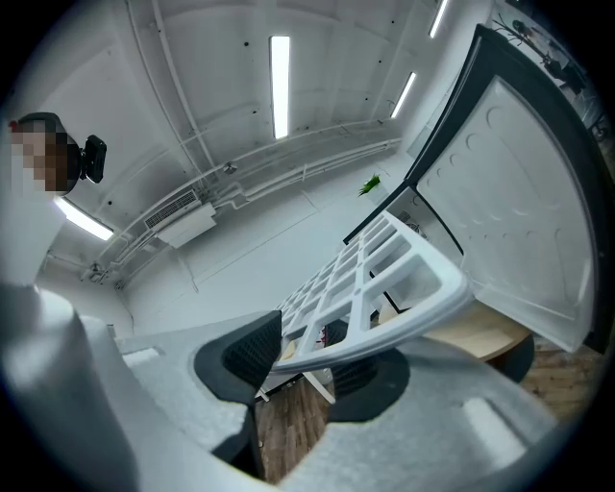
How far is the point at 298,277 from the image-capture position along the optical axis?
7.767 ft

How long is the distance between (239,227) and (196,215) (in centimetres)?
80.6

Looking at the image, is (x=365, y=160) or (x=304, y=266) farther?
(x=365, y=160)

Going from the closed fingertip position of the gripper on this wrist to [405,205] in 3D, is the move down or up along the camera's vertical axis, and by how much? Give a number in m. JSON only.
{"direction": "up", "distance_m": 0.232}

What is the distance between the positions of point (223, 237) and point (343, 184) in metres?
2.805

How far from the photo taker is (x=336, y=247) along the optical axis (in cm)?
260.7

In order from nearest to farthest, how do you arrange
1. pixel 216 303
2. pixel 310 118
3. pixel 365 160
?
pixel 216 303, pixel 310 118, pixel 365 160

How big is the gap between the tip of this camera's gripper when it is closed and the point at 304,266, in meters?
2.361

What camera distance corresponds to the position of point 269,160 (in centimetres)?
247.0

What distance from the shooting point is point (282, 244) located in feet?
8.320

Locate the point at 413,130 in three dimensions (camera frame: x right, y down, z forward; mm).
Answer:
(3290, -3472, 3177)

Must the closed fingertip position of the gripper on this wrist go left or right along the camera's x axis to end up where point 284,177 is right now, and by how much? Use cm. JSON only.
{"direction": "left", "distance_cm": 36.4}

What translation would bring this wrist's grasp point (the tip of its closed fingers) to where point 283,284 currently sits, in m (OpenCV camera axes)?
(-0.361, 0.629, 2.192)

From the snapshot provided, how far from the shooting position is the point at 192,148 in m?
1.635

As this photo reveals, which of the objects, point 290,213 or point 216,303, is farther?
point 290,213

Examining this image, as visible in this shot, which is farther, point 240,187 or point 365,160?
point 365,160

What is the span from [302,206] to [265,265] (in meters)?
1.361

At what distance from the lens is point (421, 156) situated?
0.792ft

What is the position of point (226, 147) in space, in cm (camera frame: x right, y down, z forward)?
(-140.6, -167.8, 208.9)

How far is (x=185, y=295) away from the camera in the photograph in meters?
2.023

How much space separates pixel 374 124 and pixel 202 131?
4.589 metres

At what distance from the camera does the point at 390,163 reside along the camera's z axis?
12.343 ft

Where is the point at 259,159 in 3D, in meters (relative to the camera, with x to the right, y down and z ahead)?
(-0.918, -1.658, 2.562)

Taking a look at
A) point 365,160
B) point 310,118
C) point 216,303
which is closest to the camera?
point 216,303

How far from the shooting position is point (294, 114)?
92.93 inches

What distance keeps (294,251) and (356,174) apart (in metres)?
2.539

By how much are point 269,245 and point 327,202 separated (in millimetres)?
1470
